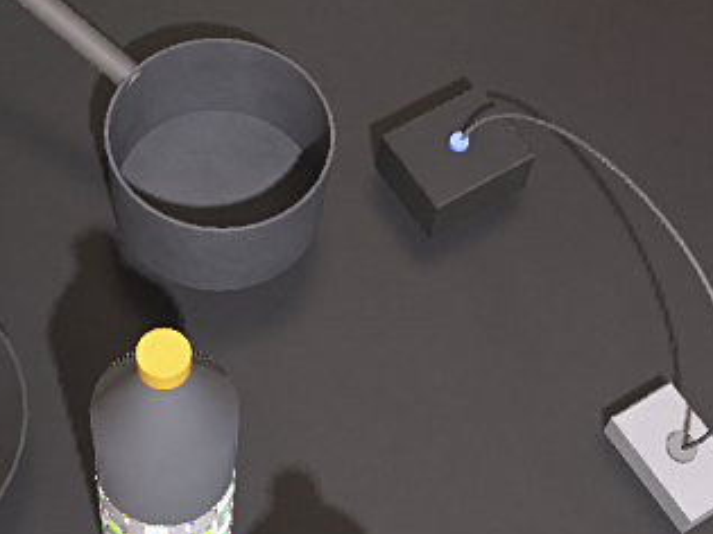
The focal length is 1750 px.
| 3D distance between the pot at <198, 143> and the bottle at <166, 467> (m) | 0.4 |
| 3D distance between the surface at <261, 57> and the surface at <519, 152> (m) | 0.2 |
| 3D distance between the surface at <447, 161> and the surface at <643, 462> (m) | 0.3 |
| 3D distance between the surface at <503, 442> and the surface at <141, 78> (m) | 0.4 |
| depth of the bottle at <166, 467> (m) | 1.0 |
